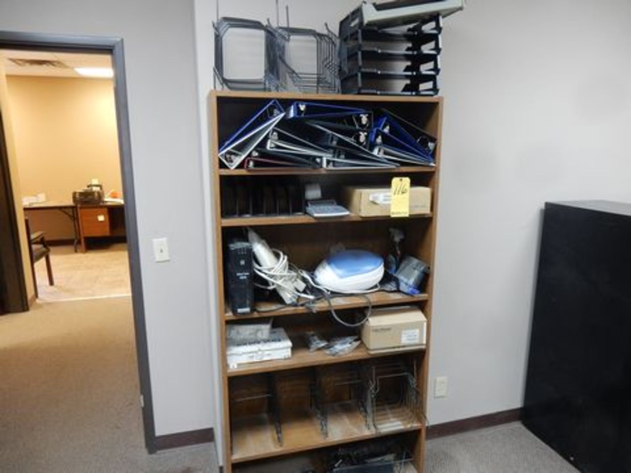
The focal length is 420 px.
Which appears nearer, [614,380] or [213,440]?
[614,380]

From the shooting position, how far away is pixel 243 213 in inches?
66.0

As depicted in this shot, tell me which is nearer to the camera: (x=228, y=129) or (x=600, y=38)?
(x=228, y=129)

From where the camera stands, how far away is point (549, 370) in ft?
7.16

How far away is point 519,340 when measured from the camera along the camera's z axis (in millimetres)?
2318

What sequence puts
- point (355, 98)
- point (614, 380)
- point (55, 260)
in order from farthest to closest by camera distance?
point (55, 260) > point (614, 380) > point (355, 98)

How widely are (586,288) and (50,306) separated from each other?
4.34 m

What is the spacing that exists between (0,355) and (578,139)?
406 centimetres

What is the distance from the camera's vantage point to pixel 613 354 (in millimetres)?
1838

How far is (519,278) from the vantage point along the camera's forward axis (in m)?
2.24

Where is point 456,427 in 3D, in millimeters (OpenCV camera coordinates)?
(778, 1051, 2307)

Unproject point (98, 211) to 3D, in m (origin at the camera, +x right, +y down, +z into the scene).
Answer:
(-3.03, -0.36, 5.86)

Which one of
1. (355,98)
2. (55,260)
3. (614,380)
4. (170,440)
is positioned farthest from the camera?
(55,260)

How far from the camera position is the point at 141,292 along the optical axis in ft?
6.60

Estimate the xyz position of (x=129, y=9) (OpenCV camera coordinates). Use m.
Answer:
(-0.79, -0.97, 1.78)

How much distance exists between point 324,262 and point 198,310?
746 mm

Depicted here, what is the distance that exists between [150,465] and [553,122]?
2.65 m

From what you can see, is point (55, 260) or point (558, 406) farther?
point (55, 260)

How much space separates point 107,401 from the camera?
2588 millimetres

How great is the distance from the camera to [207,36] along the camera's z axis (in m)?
1.61

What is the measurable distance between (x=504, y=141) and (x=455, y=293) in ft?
2.59

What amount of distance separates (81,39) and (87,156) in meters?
5.13

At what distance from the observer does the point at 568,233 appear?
80.7 inches
